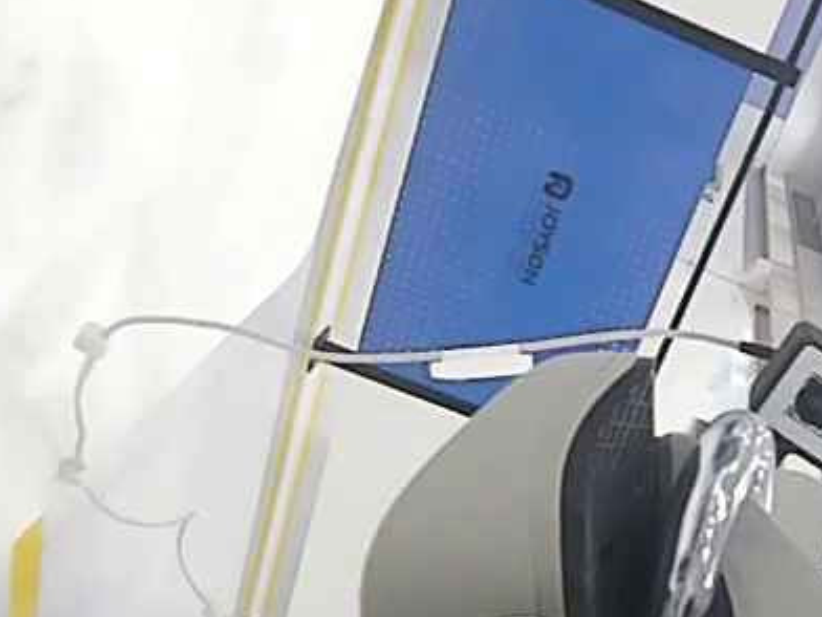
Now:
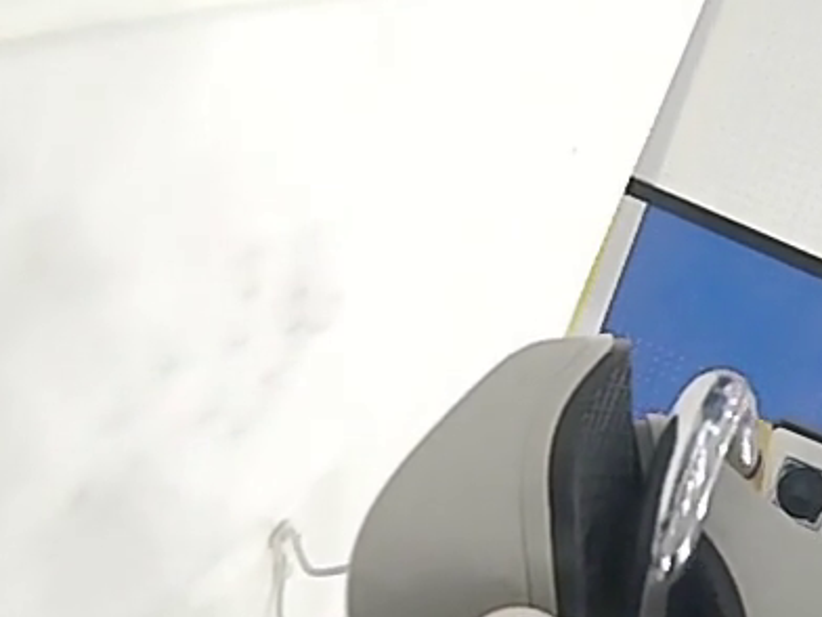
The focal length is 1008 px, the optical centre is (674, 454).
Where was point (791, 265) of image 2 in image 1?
[627, 15]
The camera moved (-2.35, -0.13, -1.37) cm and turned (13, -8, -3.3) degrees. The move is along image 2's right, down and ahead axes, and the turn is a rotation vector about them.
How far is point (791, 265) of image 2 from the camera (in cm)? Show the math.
Same point in image 1: (627, 15)
Lens distortion: small
Corrected for the turn = (627, 15) rotated by (-13, 8, 3.3) degrees = (784, 267)
Disparity in x = 784 − 791 = -7 px, too small to triangulate
Depth by eye ≈ 306.4 cm
